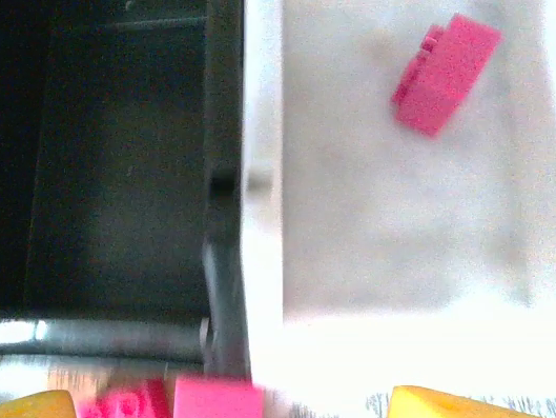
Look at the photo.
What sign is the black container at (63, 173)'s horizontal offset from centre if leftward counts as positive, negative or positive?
positive
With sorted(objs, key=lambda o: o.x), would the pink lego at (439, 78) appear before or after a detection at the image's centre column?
after
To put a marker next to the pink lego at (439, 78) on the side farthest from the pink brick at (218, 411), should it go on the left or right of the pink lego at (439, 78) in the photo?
right
